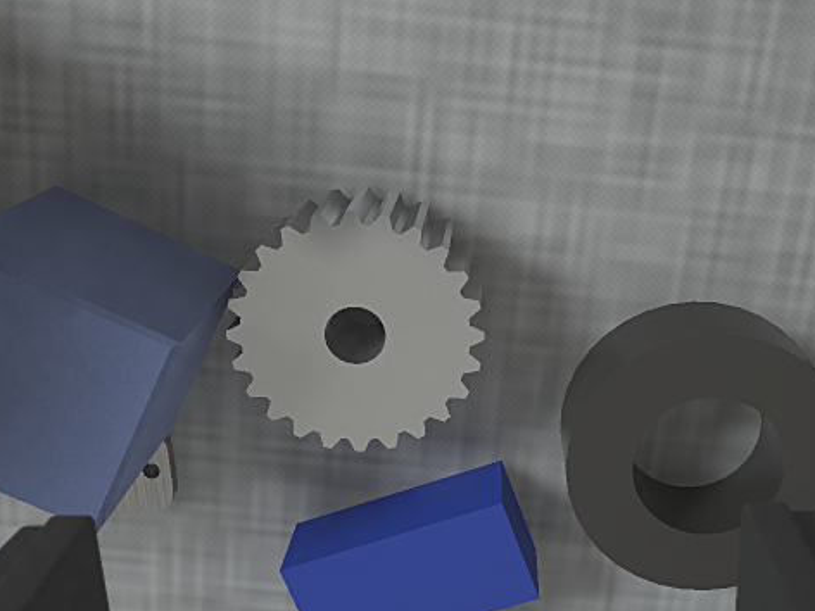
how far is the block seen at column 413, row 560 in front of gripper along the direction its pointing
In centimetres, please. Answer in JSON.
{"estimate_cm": 8.3}

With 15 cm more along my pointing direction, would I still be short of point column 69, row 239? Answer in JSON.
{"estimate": false}

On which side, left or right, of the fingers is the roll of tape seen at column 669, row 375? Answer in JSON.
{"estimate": "right"}

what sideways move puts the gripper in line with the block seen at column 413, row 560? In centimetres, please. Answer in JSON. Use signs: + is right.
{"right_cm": -0.9}

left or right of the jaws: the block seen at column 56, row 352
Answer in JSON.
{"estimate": "left"}

